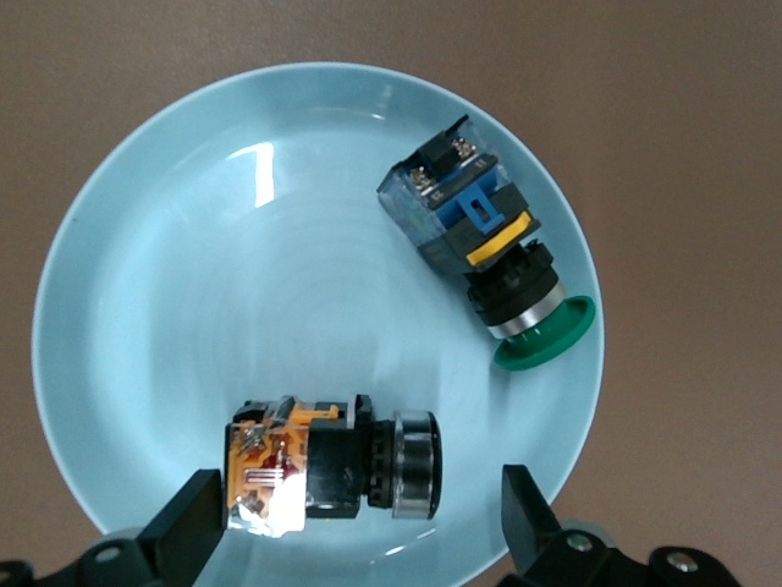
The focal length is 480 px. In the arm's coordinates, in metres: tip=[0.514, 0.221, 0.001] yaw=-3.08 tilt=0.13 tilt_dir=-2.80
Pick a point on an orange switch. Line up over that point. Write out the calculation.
Orange switch: pixel (331, 465)
Spot straight below the gripper: (365, 478)
Offset right in the picture ≈ -0.010 m
Offset up in the picture ≈ 0.014 m
Picture right, in the arm's axes = (cos(yaw), sin(yaw)) = (cos(-3.08), sin(-3.08)) = (-0.998, -0.062)
Picture up, in the arm's axes = (-sin(yaw), cos(yaw)) = (0.062, -0.998)
Move = offset right * picture right + offset up * picture up = -0.010 * (-0.998, -0.062) + 0.014 * (0.062, -0.998) = (0.011, -0.013) m
New position = tip + move = (0.514, 0.221) + (0.011, -0.013) = (0.525, 0.208) m
Length of the move = sqrt(0.011^2 + (-0.013)^2) = 0.017 m
Lined up to begin with (within 0.02 m)? 0.017 < 0.02, so yes
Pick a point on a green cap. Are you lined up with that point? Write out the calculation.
Green cap: pixel (548, 336)
Spot straight below the gripper: (365, 478)
Offset right in the picture ≈ 0.061 m
Offset up in the picture ≈ 0.049 m
Picture right, in the arm's axes = (cos(yaw), sin(yaw)) = (cos(-3.08), sin(-3.08)) = (-0.998, -0.062)
Picture up, in the arm's axes = (-sin(yaw), cos(yaw)) = (0.062, -0.998)
Move = offset right * picture right + offset up * picture up = 0.061 * (-0.998, -0.062) + 0.049 * (0.062, -0.998) = (-0.058, -0.053) m
New position = tip + move = (0.514, 0.221) + (-0.058, -0.053) = (0.456, 0.168) m
Length of the move = sqrt((-0.058)^2 + (-0.053)^2) = 0.079 m
Lined up (within 0.02 m)? 0.079 >= 0.02, so no
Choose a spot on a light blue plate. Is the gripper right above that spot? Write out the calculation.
Light blue plate: pixel (183, 245)
Spot straight below the gripper: (365, 478)
Offset right in the picture ≈ -0.060 m
Offset up in the picture ≈ 0.083 m
Picture right, in the arm's axes = (cos(yaw), sin(yaw)) = (cos(-3.08), sin(-3.08)) = (-0.998, -0.062)
Picture up, in the arm's axes = (-sin(yaw), cos(yaw)) = (0.062, -0.998)
Move = offset right * picture right + offset up * picture up = -0.060 * (-0.998, -0.062) + 0.083 * (0.062, -0.998) = (0.065, -0.079) m
New position = tip + move = (0.514, 0.221) + (0.065, -0.079) = (0.579, 0.142) m
Length of the move = sqrt(0.065^2 + (-0.079)^2) = 0.102 m
Lined up (within 0.02 m)? 0.102 >= 0.02, so no
